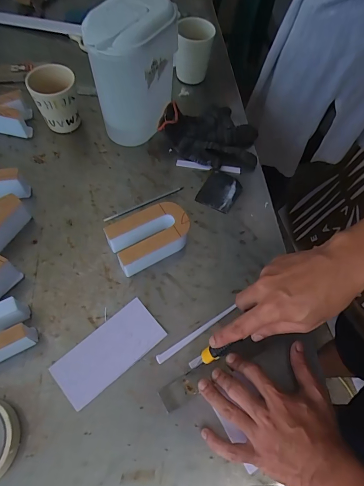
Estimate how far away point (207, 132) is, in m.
0.530
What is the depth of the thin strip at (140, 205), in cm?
49.7
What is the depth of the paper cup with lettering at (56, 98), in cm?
52.6
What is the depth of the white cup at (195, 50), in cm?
60.2
